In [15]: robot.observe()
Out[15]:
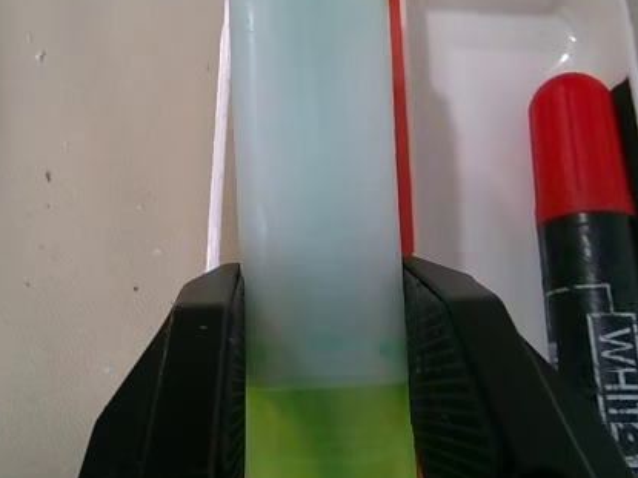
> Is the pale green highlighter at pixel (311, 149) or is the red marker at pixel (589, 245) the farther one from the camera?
The red marker
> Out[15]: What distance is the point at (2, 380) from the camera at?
Approximately 0.122 m
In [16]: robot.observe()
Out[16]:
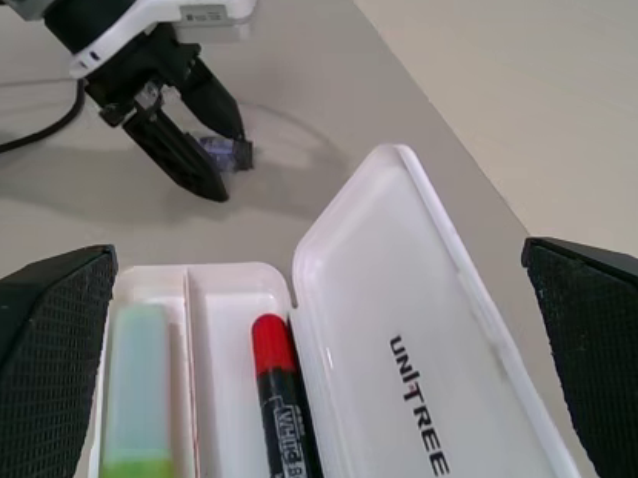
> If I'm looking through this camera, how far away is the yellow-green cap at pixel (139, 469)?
Approximately 0.221 m
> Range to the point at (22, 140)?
Approximately 0.362 m
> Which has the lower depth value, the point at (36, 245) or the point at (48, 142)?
The point at (36, 245)
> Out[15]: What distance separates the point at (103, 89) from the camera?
Approximately 0.141 m
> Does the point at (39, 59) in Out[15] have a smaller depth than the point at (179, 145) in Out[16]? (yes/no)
Yes
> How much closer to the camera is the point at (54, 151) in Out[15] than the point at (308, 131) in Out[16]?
0.280 m
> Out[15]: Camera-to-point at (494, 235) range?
Approximately 0.133 m
